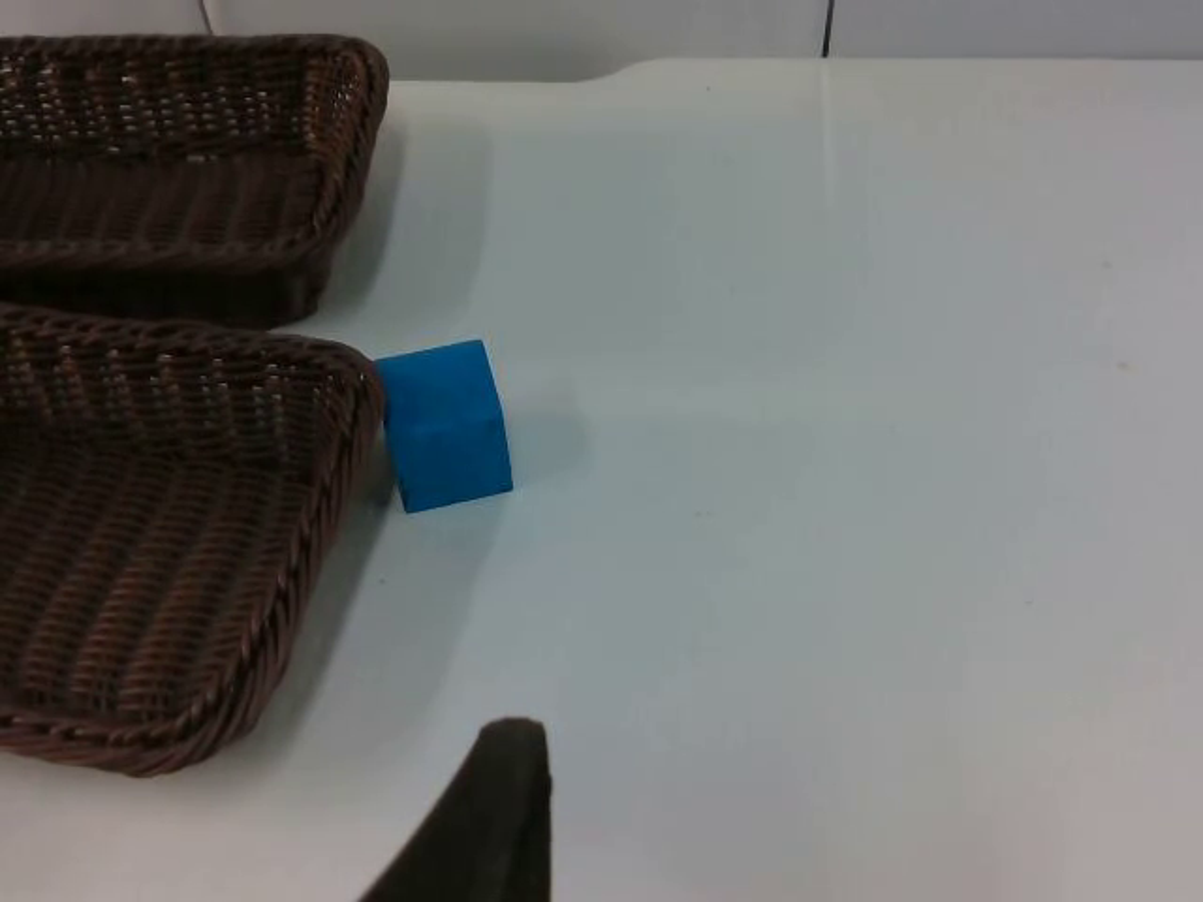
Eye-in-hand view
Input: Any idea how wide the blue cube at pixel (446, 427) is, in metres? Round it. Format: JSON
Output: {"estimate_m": 0.05}
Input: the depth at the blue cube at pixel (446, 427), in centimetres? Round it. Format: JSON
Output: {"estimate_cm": 47}
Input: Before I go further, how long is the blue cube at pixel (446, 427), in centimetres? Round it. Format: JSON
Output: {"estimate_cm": 7}
